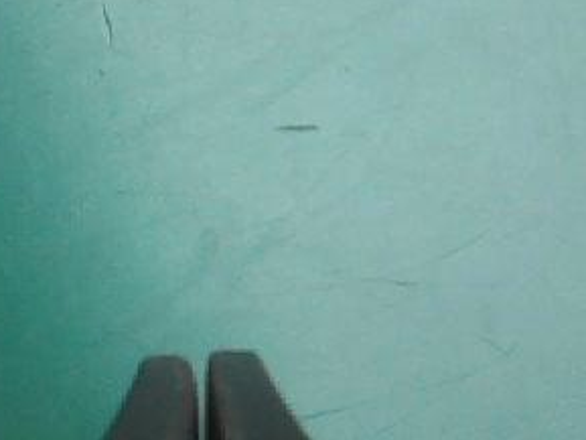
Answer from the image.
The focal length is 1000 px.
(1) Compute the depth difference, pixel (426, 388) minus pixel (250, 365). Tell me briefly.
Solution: by 0.103 metres
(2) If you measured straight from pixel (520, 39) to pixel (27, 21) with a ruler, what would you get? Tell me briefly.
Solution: Looks like 0.114 metres.
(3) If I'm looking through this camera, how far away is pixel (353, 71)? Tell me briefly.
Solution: Roughly 0.231 metres from the viewpoint.
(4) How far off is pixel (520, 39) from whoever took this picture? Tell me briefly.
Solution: Estimated at 0.237 metres.
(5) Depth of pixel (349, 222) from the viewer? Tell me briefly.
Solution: I'd say 0.223 metres.
